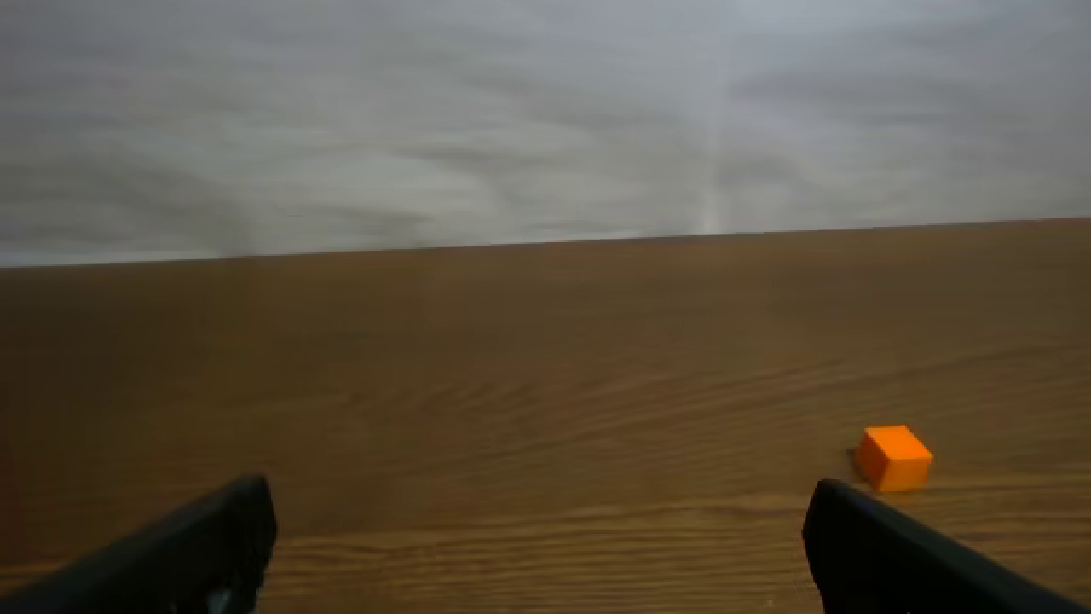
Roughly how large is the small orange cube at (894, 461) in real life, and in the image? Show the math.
Actual size ~ 3.6 cm
Edges: (894, 427), (894, 490)
Apparent size = 490 - 427 = 63 px
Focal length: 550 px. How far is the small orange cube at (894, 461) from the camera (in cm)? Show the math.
Depth = focal length * actual size / apparent size = 550 * 3.6 / 63 = 31.4 cm
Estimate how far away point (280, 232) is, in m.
0.621
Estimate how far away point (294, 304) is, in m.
0.530
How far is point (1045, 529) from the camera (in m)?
0.292
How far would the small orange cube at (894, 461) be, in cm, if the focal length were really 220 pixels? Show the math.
Depth = focal length * actual size / apparent size = 220 * 3.6 / 63 = 12.6 cm
